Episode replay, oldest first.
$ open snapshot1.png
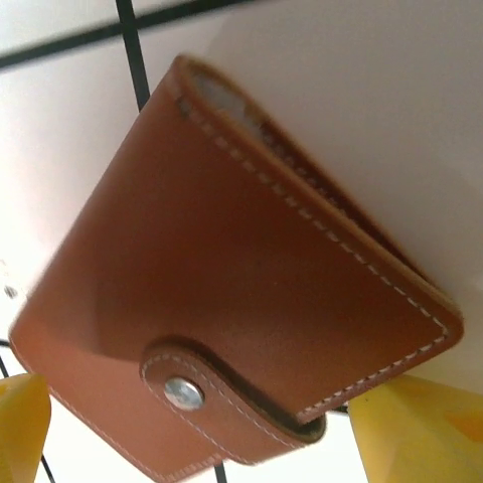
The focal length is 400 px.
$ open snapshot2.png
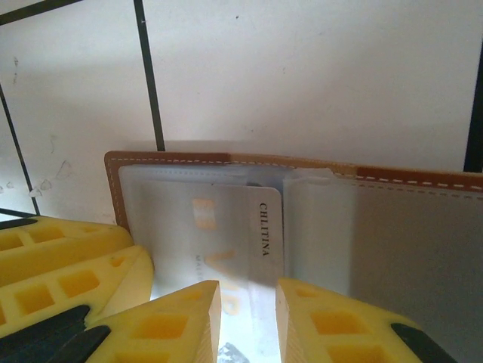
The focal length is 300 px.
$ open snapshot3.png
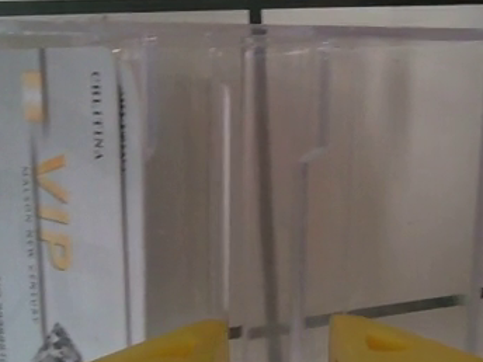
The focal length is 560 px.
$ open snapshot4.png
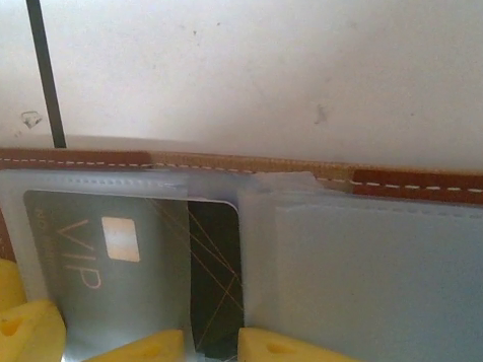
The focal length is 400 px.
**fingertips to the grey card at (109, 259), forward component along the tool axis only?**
1 cm.

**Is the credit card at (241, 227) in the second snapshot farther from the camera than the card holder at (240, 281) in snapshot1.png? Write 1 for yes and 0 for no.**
1

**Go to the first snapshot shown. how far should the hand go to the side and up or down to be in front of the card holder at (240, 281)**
Right 1 cm / up 4 cm.

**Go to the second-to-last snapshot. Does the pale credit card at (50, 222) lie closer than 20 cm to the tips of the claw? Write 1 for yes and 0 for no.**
1

